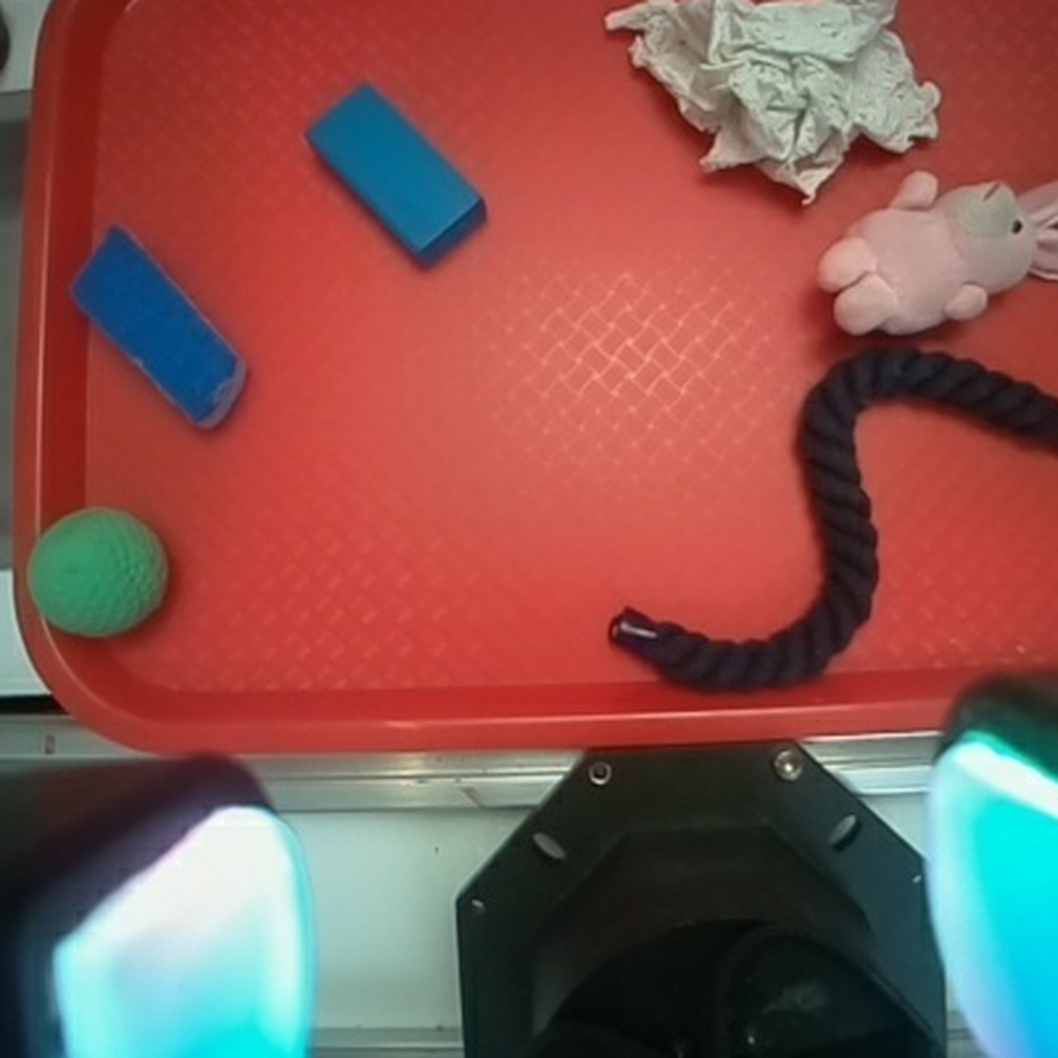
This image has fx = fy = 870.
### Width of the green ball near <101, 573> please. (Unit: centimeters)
4.2 centimeters.

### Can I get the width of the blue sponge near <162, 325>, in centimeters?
2.7 centimeters.

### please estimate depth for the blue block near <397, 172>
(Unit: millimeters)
289 millimeters.

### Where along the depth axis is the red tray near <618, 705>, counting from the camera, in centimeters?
28.0 centimeters.

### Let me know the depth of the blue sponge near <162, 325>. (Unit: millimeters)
280 millimeters.

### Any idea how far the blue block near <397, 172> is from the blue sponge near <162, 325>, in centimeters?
9.2 centimeters.

